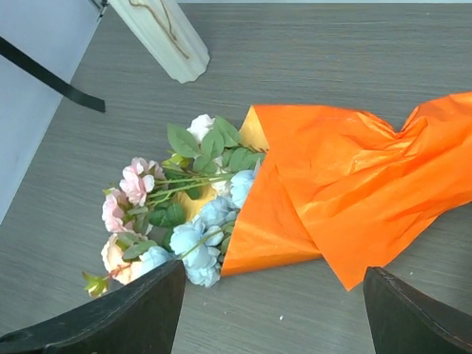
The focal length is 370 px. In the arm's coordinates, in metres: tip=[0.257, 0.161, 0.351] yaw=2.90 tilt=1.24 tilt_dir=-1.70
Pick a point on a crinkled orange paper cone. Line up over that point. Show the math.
Crinkled orange paper cone: at (348, 187)
Spot straight below the gripper: (362, 333)
Error right in the picture ≈ 0.002 m
Error up in the picture ≈ 0.161 m
Picture right, in the arm's axes = (cos(yaw), sin(yaw)) = (cos(2.90), sin(2.90)) = (-0.971, 0.239)
Picture up, in the arm's axes = (-sin(yaw), cos(yaw)) = (-0.239, -0.971)
Move = error right · picture right + error up · picture up = 0.002 · (-0.971, 0.239) + 0.161 · (-0.239, -0.971) = (-0.040, -0.156) m
Target = tip + move = (0.257, 0.161) + (-0.040, -0.156) = (0.217, 0.005) m
Length of the move = √((-0.040)² + (-0.156)²) = 0.161 m
Lined up to begin with (within 0.02 m)? 0.161 ≥ 0.02, so no
